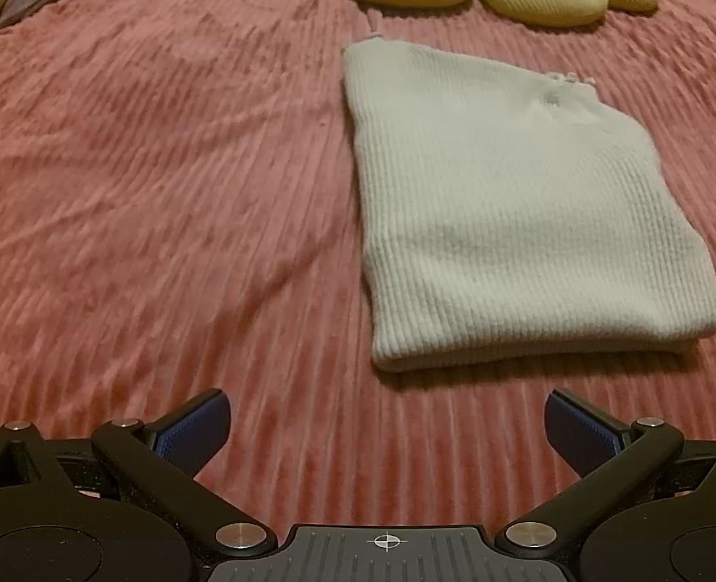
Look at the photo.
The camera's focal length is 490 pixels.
Which is the closer of the two, point (529,529) or point (613,91)?
[1] point (529,529)
[2] point (613,91)
1
What's nearer the camera in this picture, point (569,50) or point (492,392)?
[1] point (492,392)
[2] point (569,50)
1
How far is point (286,66) from me, looking through this camera?
[1] 0.874 m
[2] 0.425 m
2
